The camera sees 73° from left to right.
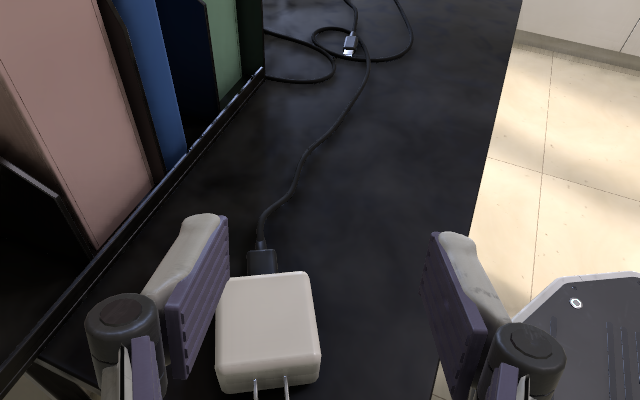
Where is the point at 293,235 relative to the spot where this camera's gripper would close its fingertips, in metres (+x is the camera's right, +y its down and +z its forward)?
(-0.017, -0.002, 0.121)

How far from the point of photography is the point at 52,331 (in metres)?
0.205

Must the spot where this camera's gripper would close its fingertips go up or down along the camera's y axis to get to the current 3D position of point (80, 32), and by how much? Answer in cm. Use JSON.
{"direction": "up", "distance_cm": 9.4}

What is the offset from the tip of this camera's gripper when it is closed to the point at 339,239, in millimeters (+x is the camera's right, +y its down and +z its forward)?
(10, 0, 121)

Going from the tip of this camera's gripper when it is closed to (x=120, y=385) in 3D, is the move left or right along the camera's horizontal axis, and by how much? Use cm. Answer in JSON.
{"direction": "left", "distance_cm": 3.9}

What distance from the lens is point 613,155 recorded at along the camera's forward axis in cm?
143.6

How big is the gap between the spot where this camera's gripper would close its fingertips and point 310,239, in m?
0.120

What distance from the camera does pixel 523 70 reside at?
1778mm

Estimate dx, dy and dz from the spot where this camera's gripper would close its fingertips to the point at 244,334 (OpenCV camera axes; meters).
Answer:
(-0.034, 0.034, 0.050)

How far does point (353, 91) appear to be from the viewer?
361mm

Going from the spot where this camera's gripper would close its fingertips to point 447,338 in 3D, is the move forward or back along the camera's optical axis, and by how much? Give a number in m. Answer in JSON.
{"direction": "back", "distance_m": 0.019}

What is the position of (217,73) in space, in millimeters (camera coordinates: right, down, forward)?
(-75, -92, 318)

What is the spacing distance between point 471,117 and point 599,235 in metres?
1.081

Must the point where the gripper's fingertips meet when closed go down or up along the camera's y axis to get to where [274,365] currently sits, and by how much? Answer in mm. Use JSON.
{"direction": "down", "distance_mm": 45}

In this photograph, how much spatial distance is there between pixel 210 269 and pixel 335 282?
0.397 ft

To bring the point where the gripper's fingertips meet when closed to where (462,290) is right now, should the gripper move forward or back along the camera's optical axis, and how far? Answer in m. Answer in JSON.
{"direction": "back", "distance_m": 0.022}

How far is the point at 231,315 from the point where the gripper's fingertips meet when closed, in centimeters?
7.4

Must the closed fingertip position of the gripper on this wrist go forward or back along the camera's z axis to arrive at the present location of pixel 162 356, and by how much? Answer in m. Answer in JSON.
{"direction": "back", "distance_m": 0.031}

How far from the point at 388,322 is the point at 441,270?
10.7 centimetres

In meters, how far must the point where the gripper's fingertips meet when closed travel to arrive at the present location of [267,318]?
0.067
